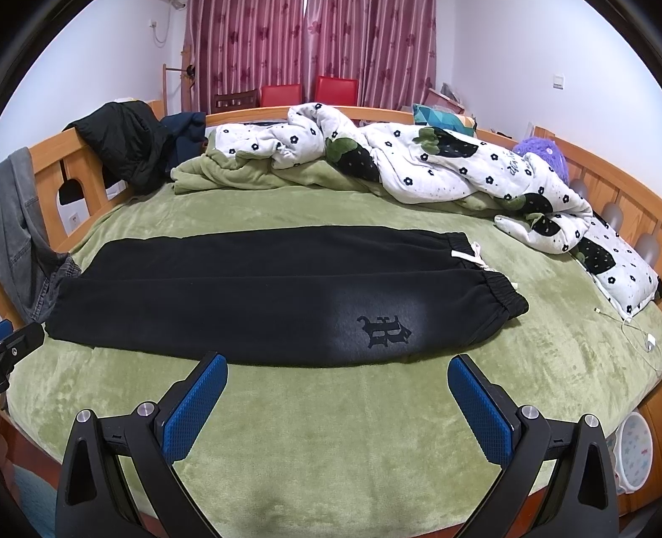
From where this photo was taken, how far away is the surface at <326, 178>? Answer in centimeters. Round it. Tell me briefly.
In this image, the depth of the surface at <326, 178> is roughly 78 cm.
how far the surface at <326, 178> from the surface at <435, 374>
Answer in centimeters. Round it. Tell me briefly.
The distance from the surface at <326, 178> to the surface at <435, 374> is 66 cm.
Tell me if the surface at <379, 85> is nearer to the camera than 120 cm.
no
